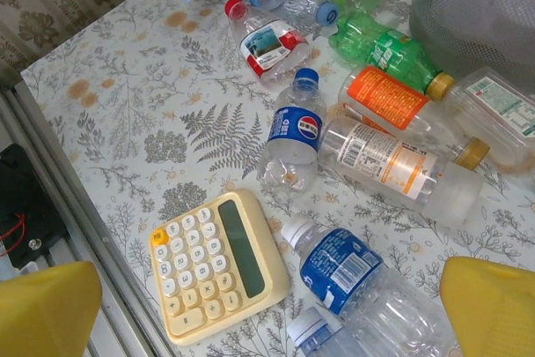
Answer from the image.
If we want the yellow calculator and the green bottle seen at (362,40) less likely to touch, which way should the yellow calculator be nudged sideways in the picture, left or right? left
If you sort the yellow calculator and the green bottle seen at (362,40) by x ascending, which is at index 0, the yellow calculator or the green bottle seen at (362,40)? the yellow calculator
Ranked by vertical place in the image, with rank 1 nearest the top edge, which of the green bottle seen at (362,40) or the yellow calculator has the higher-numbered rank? the yellow calculator
